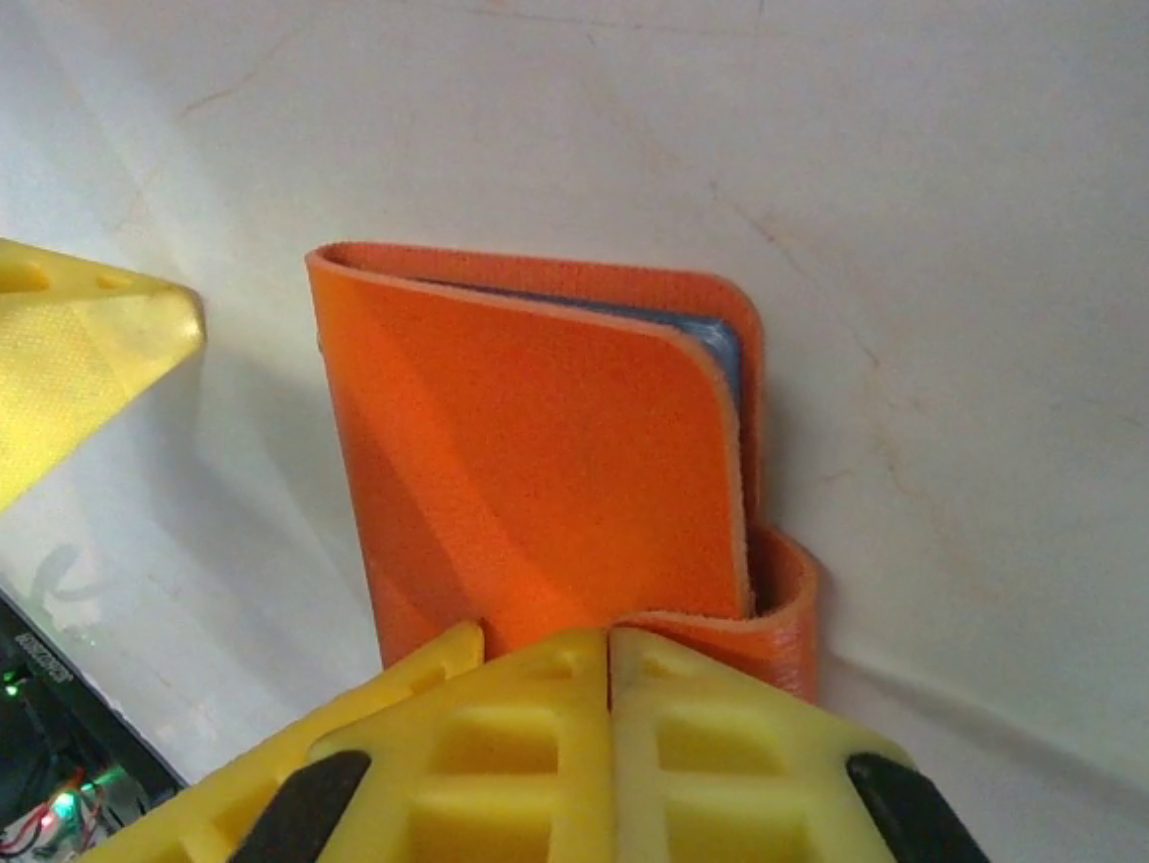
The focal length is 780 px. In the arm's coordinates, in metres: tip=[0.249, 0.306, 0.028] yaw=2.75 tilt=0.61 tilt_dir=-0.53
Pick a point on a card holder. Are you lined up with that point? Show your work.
Card holder: at (525, 466)
Going straight down, the gripper lands at: (682, 593)
Error right in the image ≈ -0.015 m
Error up in the image ≈ 0.022 m
Image right, in the arm's axes = (cos(yaw), sin(yaw)) = (cos(2.75), sin(2.75)) = (-0.924, 0.382)
Image up, in the arm's axes = (-sin(yaw), cos(yaw)) = (-0.382, -0.924)
Move = error right * image right + error up * image up = -0.015 * (-0.924, 0.382) + 0.022 * (-0.382, -0.924) = (0.005, -0.026) m
Goal = tip + move = (0.249, 0.306) + (0.005, -0.026) = (0.254, 0.280) m
Length of the move = sqrt(0.005^2 + (-0.026)^2) = 0.026 m
Lined up (within 0.02 m)? 0.026 >= 0.02, so no
